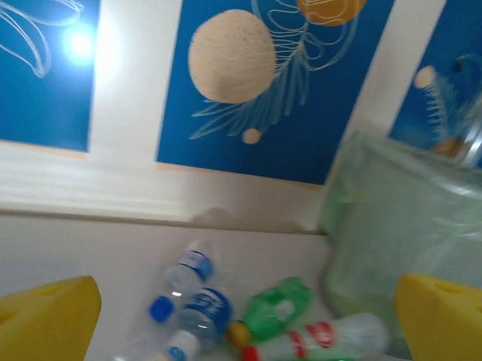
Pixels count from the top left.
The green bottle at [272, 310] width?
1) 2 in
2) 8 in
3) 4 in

1) 2 in

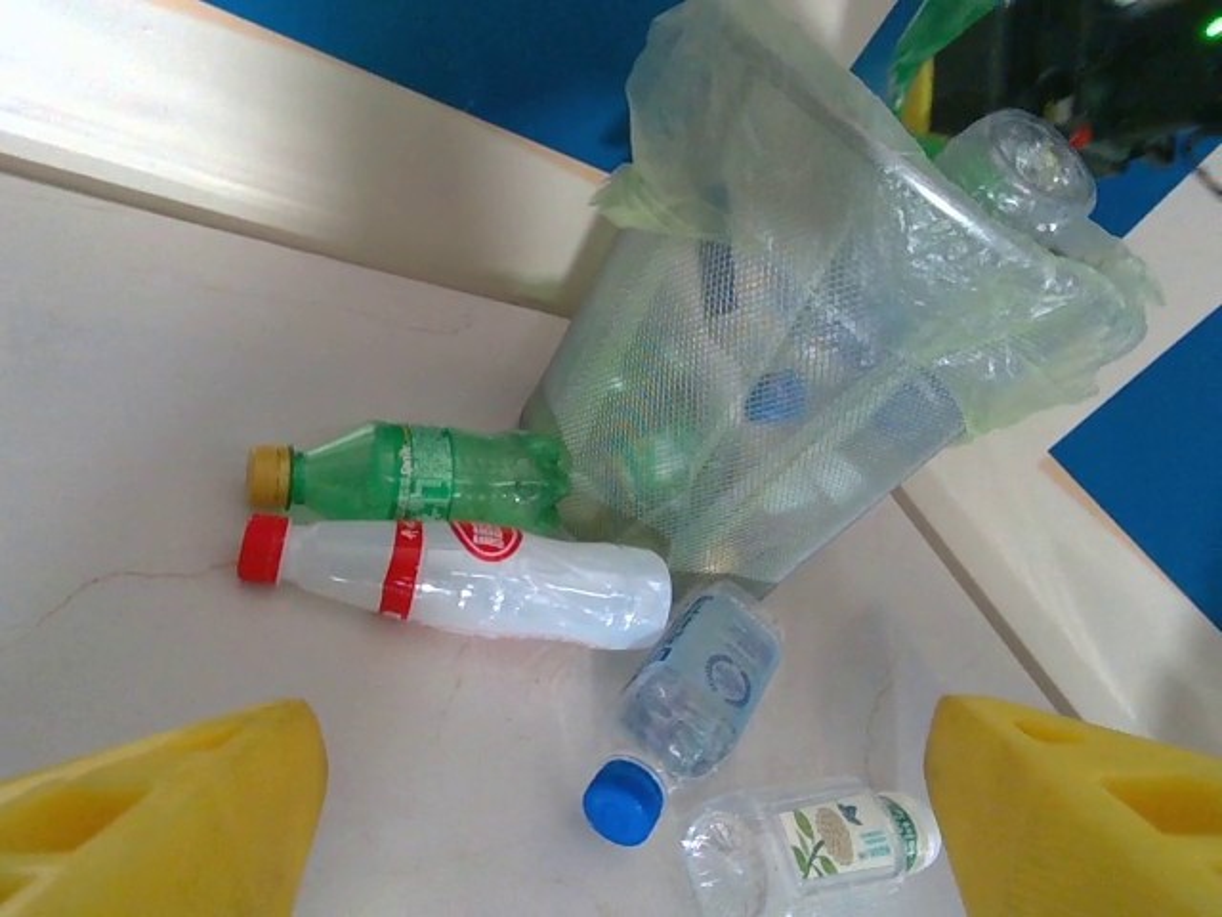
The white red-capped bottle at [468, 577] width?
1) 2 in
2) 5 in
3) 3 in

1) 2 in

